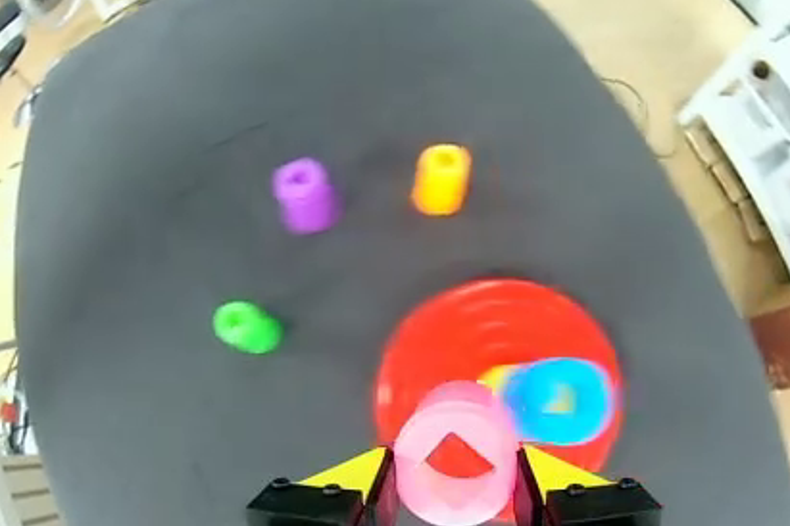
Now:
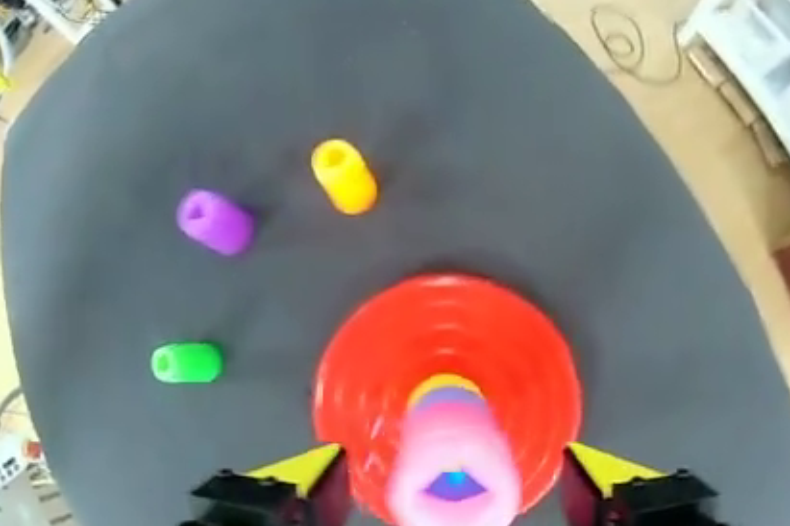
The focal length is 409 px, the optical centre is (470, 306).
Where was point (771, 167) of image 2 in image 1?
[752, 243]
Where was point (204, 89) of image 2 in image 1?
[288, 76]
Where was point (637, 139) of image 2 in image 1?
[668, 194]
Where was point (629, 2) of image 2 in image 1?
[638, 77]
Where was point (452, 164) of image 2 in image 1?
[523, 190]
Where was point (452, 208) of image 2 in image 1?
[521, 227]
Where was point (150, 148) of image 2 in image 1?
[222, 118]
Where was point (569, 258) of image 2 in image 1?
[613, 283]
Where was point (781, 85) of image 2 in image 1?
[770, 167]
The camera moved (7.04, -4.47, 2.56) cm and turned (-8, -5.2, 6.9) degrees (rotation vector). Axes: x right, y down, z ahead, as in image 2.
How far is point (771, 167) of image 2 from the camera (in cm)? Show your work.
Match in image 1: (752, 243)
Lens distortion: too large to triangulate
Estimated depth ≈ 110.5 cm
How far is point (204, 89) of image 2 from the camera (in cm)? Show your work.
Match in image 1: (288, 76)
Lens distortion: too large to triangulate
Estimated depth ≈ 28.0 cm
